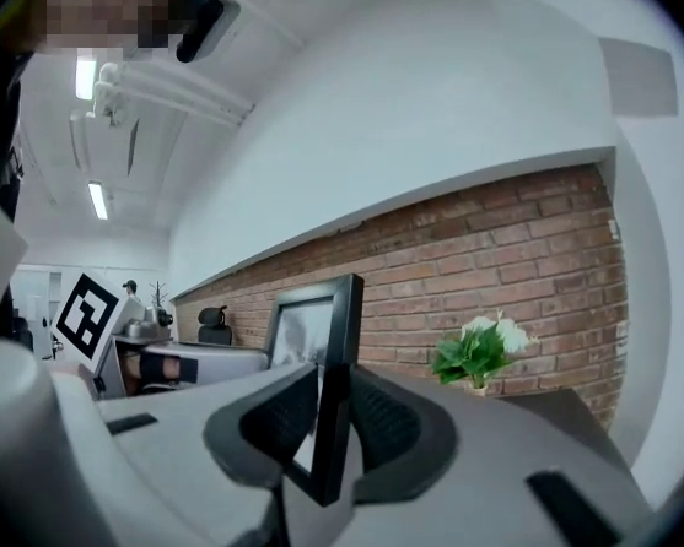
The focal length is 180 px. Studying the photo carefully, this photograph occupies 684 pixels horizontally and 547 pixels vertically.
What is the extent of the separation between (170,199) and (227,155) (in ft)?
7.310

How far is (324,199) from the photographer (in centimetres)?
69.3

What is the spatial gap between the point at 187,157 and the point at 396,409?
308.5 cm

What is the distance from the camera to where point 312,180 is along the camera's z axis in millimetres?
735

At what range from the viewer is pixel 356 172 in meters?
0.616

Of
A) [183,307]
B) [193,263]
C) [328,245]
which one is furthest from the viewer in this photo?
[183,307]

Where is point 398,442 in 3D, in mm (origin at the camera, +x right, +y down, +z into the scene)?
(24, 69, 59)

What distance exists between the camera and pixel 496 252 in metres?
0.482

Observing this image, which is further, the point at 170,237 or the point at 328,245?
the point at 170,237

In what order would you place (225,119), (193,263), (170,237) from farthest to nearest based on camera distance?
(170,237)
(193,263)
(225,119)

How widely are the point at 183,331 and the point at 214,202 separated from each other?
8.887ft

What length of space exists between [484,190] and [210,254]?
1837mm

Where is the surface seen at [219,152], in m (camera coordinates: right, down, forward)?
(-1.272, -1.282, 1.541)

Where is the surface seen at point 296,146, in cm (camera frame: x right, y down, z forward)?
(-22.1, -63.4, 81.3)

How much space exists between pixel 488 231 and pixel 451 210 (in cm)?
13.7

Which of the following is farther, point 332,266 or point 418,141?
point 332,266

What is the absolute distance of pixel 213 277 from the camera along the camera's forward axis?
1.416 metres

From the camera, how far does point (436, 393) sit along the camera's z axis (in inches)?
2.80

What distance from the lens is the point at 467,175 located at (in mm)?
432

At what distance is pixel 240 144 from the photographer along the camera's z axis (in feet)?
4.043

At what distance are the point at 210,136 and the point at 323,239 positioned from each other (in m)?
2.174

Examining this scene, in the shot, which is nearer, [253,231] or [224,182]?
[253,231]

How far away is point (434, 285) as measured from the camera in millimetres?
590
